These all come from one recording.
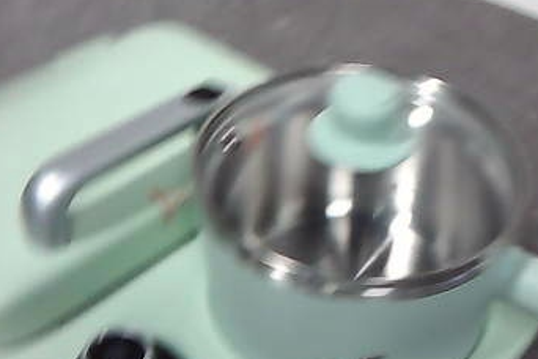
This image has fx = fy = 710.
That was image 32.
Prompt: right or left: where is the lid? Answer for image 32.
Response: right

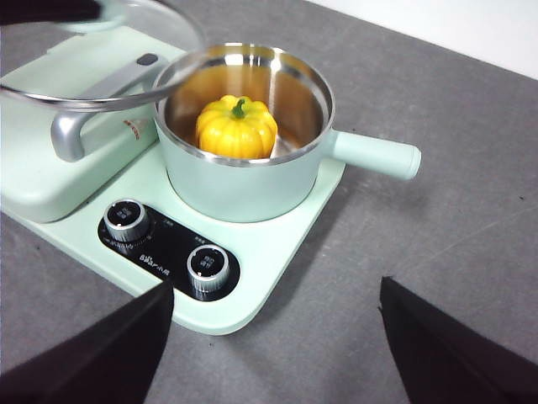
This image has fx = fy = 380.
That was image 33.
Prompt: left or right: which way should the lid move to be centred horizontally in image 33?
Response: right

